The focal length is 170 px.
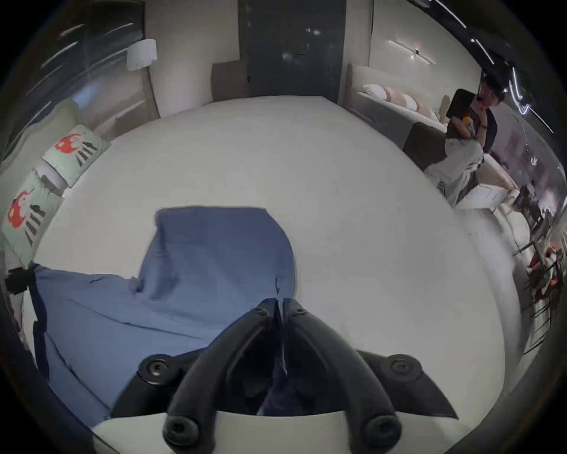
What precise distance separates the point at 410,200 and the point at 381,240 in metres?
0.13

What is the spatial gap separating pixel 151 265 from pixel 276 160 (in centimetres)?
26.5

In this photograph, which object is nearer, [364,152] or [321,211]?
[321,211]

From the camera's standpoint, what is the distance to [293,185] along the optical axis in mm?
254

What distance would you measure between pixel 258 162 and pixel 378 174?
9.28 inches

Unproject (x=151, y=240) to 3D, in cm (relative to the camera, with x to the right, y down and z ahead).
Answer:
(-17.8, 1.7, 18.1)

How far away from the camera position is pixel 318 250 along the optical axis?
0.612 feet

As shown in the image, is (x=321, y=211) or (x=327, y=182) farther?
(x=327, y=182)

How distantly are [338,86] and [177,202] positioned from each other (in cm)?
285.3

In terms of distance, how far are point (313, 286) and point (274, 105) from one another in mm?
762

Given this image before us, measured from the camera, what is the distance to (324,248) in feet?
0.62

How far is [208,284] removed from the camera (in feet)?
0.47

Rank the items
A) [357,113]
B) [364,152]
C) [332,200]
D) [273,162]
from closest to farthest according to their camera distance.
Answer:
[332,200]
[273,162]
[364,152]
[357,113]

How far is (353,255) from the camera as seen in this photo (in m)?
0.18

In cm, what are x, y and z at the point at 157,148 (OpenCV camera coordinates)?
(-39.3, -24.7, 38.8)

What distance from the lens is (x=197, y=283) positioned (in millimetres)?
143

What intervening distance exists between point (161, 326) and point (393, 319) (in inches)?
9.11

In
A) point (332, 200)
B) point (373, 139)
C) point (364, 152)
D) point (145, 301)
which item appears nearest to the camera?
point (145, 301)

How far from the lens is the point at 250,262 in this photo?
6.32 inches

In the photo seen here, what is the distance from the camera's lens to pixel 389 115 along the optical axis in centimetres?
124.6

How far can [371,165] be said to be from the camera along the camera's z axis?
310 millimetres

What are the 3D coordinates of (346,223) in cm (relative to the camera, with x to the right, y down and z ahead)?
(8.2, -0.6, 21.1)

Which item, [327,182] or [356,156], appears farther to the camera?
[356,156]
